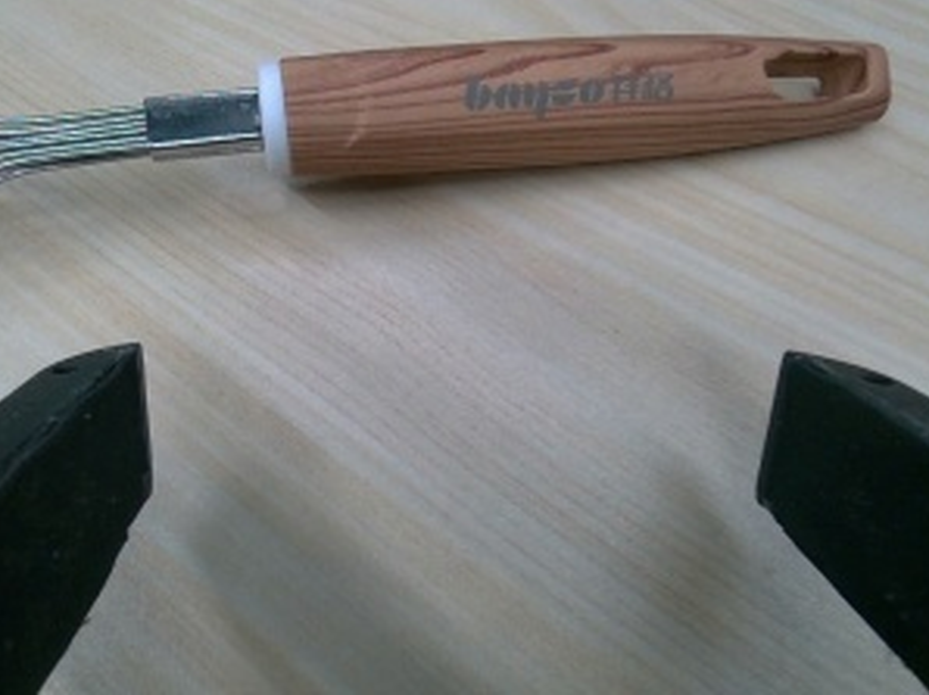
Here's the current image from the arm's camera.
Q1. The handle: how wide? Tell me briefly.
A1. Somewhere near 2.1 cm.

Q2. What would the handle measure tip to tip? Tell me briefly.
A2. It measures roughly 12.1 cm.

